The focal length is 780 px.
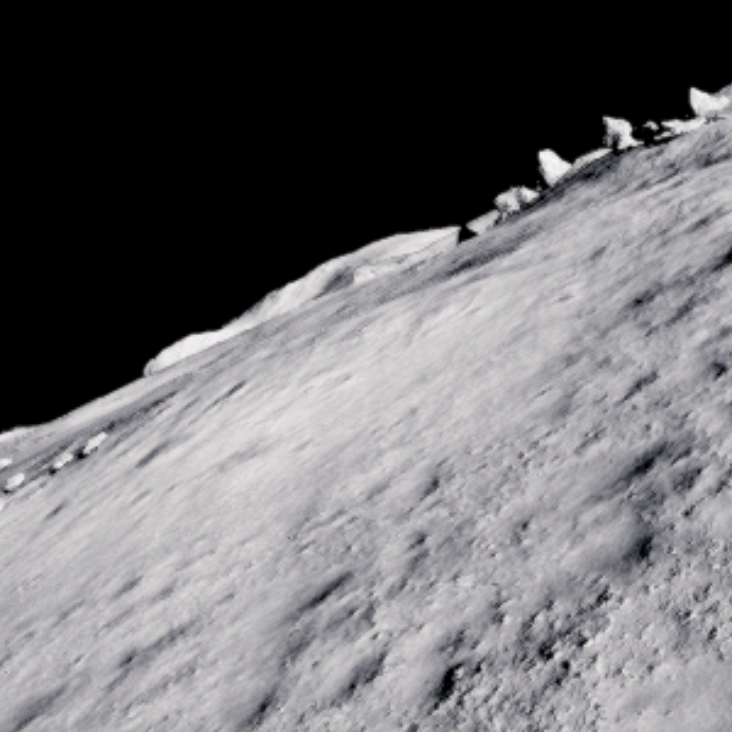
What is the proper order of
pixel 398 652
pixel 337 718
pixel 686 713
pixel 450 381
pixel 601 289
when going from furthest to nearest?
1. pixel 601 289
2. pixel 450 381
3. pixel 398 652
4. pixel 337 718
5. pixel 686 713

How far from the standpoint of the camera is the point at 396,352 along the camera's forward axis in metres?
16.9

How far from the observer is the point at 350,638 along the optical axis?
8091mm

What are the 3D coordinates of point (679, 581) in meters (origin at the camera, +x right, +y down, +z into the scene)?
(2.75, 1.89, 6.35)

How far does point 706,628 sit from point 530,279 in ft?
42.8

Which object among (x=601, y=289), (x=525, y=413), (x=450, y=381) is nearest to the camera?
(x=525, y=413)

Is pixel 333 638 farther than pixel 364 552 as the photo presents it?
No

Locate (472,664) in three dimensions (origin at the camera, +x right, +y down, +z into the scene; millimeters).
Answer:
(965, 2733, 6702)

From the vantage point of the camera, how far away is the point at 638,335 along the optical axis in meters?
12.4

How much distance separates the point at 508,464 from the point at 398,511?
5.28 feet

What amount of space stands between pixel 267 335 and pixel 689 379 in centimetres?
2925

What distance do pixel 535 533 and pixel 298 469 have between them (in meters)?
5.68

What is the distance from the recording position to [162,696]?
8.77m

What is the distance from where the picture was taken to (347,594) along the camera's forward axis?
898 cm

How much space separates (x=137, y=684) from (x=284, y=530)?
3.02 meters

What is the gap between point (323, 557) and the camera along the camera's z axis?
33.3 ft

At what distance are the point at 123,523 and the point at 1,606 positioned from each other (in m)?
2.38

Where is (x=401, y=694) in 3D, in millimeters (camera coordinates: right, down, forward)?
(323, 3041, 6818)

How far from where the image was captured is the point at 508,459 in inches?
405

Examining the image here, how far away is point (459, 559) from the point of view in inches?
336

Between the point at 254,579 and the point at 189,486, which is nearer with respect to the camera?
the point at 254,579

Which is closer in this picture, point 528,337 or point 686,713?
point 686,713

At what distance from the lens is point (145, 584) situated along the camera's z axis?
11.8 metres
